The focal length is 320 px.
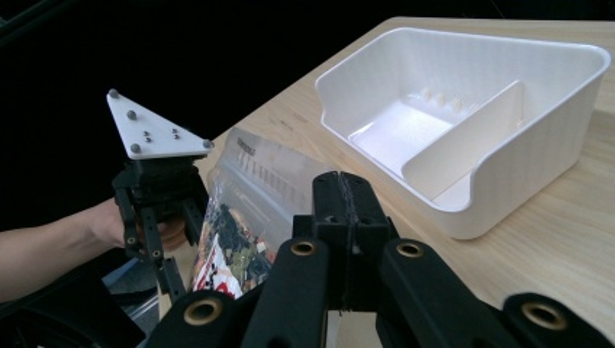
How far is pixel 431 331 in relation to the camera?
4.9cm

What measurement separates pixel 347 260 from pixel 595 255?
220 millimetres

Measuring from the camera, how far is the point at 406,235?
0.275 m

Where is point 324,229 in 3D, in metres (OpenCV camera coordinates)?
(0.004, 0.014, 0.079)

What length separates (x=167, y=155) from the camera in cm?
24.7

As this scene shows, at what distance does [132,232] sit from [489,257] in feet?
0.909

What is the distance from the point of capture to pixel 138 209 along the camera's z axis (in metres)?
0.271

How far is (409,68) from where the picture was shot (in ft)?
1.283

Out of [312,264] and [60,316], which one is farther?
[60,316]

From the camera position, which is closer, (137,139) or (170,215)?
(137,139)

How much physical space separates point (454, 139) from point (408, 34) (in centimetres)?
16.2

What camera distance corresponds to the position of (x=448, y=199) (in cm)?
28.2

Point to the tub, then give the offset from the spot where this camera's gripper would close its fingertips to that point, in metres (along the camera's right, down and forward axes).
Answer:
(550, 109), offset (0.138, -0.045, 0.077)

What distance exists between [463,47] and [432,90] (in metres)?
0.082

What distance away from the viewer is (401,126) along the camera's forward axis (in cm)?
38.6

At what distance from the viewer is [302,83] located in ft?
2.024

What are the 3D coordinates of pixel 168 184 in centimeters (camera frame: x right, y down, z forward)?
(-12.2, 1.0, 27.9)

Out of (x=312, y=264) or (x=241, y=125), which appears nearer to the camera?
(x=312, y=264)
